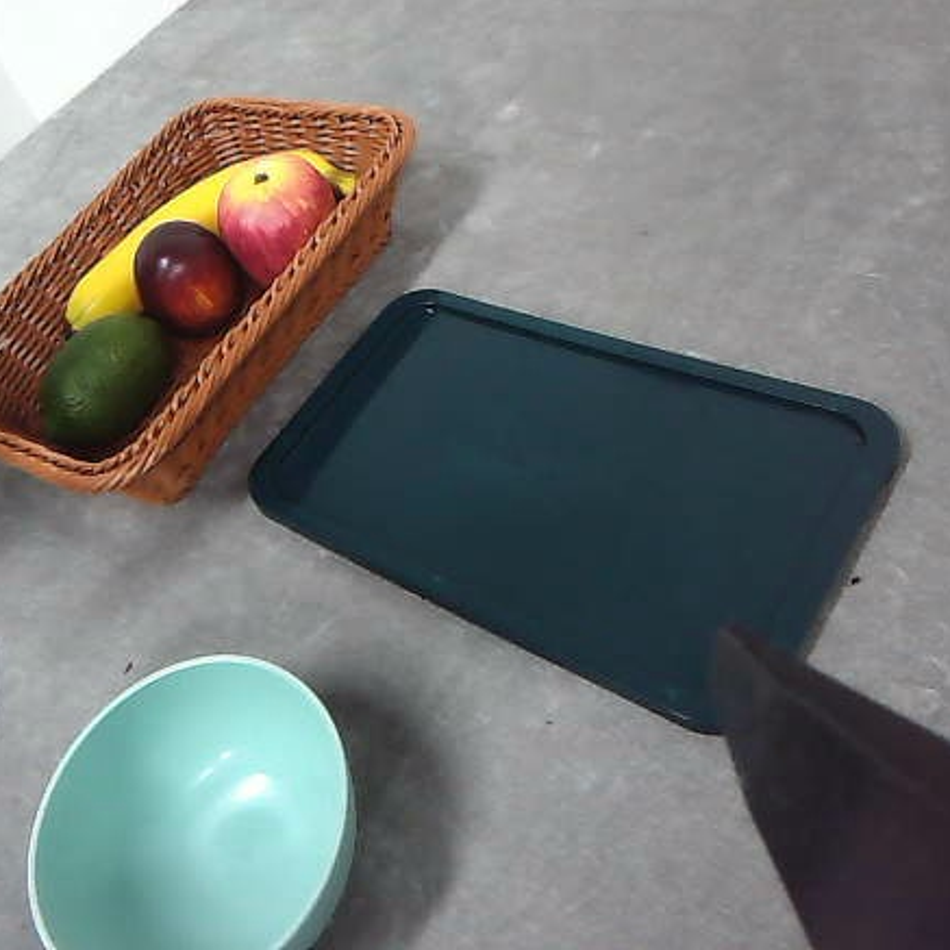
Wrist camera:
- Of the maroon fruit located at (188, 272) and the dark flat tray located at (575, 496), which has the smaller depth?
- The dark flat tray.
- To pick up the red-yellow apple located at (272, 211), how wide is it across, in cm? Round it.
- About 7 cm.
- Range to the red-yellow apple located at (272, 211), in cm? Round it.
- About 54 cm.
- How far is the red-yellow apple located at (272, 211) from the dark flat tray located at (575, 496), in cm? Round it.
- About 23 cm.
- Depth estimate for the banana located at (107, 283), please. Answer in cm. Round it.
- About 58 cm.
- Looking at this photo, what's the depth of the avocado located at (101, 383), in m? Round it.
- About 0.51 m.
